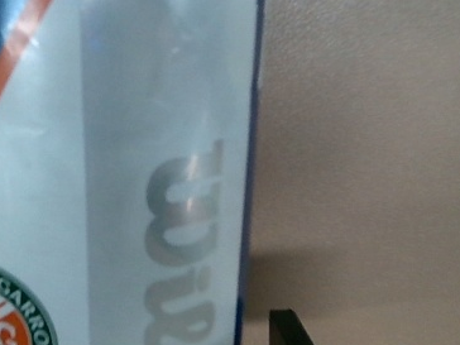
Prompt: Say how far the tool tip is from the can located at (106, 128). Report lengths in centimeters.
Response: ~9.5 centimeters

